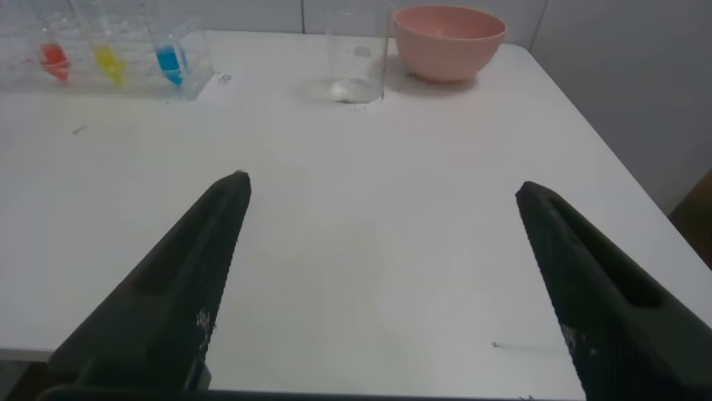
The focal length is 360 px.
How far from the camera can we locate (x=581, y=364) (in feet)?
0.283

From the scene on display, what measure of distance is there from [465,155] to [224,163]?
0.808 feet

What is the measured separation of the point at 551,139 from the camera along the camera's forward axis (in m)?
0.405

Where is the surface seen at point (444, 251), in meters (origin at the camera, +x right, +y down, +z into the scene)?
(0.071, 0.036, 0.282)

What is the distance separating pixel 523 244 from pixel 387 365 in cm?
15.3

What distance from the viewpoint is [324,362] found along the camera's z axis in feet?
0.708

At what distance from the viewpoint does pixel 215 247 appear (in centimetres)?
9.3

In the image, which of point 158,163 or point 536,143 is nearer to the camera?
point 158,163

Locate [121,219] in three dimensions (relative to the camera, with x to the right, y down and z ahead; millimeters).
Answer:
(-191, 13, 296)

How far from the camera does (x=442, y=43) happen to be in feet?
1.395

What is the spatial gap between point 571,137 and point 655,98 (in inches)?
17.33

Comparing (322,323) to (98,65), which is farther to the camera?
(98,65)

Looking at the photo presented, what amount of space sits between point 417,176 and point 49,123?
1.363 ft

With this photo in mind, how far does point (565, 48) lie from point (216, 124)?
598mm

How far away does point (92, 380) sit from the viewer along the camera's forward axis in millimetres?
60

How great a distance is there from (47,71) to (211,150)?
0.927 feet

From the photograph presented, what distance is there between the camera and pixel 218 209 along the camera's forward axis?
0.324 feet

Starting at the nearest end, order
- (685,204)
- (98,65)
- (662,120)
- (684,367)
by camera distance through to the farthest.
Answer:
(684,367), (98,65), (662,120), (685,204)

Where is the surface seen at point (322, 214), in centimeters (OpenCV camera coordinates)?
(-2.7, 0.8, 30.8)

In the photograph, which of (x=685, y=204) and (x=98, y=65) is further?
(x=685, y=204)

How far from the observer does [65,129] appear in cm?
39.5

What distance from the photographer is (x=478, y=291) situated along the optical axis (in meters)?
0.256

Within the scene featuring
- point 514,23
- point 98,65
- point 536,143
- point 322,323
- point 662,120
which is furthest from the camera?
point 662,120
